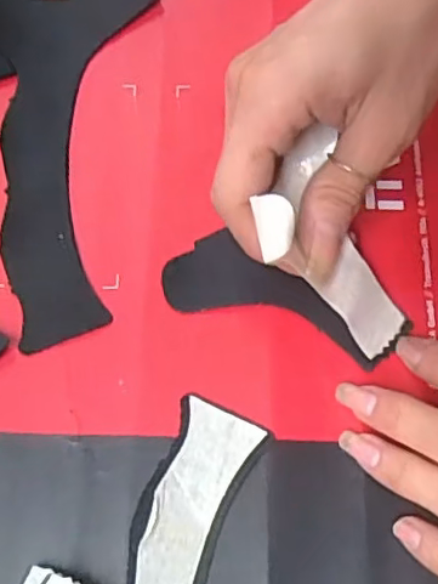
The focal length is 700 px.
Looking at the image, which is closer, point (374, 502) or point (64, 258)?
point (374, 502)

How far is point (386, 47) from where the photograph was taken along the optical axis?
231 mm

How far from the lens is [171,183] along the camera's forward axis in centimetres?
30.2

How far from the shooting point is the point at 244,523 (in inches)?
9.62

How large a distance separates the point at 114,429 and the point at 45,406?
28mm

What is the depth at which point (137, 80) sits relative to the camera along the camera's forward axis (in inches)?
12.70

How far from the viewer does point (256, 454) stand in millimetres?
253

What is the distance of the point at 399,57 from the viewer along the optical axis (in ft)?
0.764

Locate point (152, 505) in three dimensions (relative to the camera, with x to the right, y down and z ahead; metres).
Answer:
(-0.023, 0.075, 0.244)

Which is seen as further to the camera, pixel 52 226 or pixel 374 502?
pixel 52 226

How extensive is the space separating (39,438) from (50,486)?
0.018 metres

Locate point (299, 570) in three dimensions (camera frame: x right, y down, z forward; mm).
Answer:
(28, 96, 240)

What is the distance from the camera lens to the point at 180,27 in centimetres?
33.1

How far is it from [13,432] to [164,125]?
0.486 feet

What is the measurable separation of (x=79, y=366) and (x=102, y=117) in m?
0.118

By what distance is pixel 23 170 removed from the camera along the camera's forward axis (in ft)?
0.996

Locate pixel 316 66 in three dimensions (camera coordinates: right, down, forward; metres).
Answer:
(0.032, -0.073, 0.228)

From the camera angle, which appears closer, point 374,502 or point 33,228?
point 374,502

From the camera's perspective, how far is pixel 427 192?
29.4 cm

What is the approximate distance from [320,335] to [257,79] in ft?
0.327

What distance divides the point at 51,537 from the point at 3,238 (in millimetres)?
121
